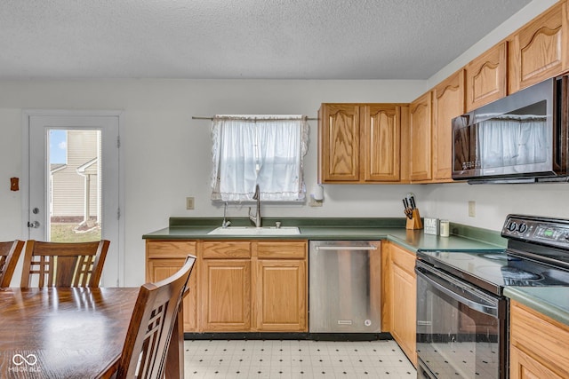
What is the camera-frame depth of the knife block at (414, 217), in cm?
307.6
